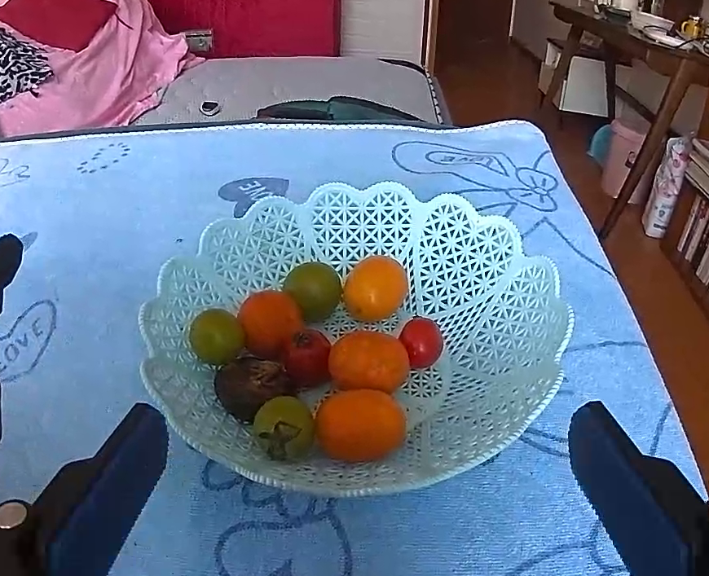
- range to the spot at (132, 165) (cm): 47.9
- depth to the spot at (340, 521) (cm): 21.0
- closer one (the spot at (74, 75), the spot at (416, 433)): spot at (416, 433)
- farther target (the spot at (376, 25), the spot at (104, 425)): spot at (376, 25)
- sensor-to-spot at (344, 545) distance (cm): 20.1
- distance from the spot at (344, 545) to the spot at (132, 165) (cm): 43.2
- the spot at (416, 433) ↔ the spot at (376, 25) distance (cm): 331.1
